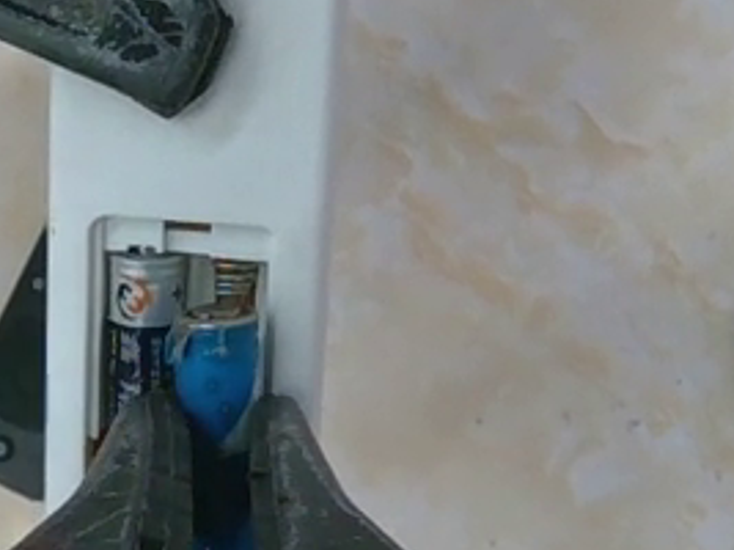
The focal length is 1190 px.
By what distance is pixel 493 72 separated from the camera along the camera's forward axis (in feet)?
1.224

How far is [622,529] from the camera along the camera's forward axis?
1.183 feet

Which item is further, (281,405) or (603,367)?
(603,367)

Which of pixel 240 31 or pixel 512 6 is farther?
pixel 512 6

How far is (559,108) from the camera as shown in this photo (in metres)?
0.372

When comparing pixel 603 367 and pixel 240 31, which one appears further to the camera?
pixel 603 367

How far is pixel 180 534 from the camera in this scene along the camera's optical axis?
0.096 metres

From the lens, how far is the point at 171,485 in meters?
0.110

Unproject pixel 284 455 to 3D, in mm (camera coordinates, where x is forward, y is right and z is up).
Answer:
(117, -8, -18)

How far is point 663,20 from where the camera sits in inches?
14.74

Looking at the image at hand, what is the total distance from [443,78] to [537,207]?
49 mm

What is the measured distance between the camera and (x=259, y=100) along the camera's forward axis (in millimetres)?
142

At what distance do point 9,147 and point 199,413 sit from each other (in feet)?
0.844

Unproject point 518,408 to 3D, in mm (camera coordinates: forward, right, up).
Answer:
(364, 44, -40)

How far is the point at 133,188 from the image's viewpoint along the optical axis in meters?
0.144

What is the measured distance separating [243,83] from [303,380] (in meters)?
0.038

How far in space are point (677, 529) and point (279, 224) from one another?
251mm

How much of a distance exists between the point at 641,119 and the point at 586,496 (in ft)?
0.377

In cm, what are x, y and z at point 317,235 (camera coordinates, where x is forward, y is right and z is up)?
(14.6, -0.6, 0.5)

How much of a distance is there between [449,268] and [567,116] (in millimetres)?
59

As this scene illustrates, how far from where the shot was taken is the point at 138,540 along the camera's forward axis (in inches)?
3.71
